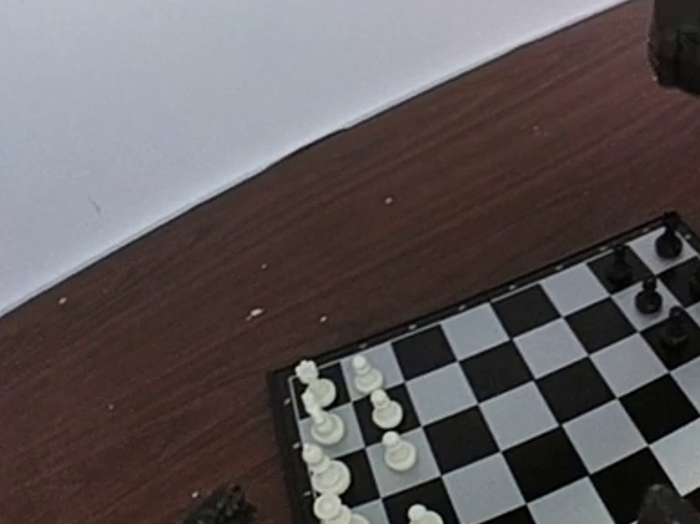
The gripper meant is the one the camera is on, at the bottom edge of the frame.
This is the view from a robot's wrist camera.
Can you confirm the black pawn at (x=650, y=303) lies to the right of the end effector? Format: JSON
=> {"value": true}
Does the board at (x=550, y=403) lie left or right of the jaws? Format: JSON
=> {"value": "right"}
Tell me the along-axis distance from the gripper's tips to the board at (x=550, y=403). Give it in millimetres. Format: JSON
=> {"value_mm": 167}
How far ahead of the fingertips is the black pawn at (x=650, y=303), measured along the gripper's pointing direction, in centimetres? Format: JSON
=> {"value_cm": 21.2}
